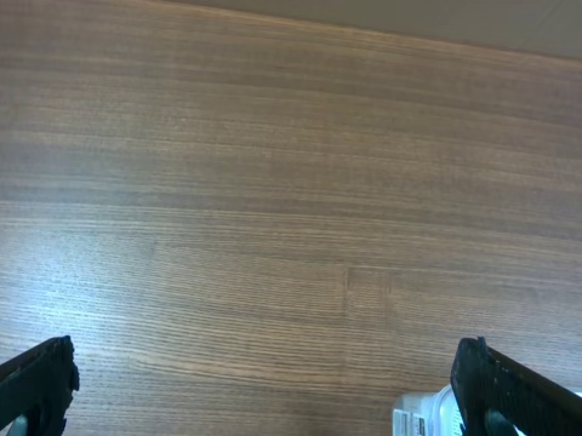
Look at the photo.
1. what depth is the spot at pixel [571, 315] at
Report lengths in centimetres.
35.4 centimetres
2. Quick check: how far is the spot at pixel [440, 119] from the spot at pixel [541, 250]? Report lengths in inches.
6.2 inches
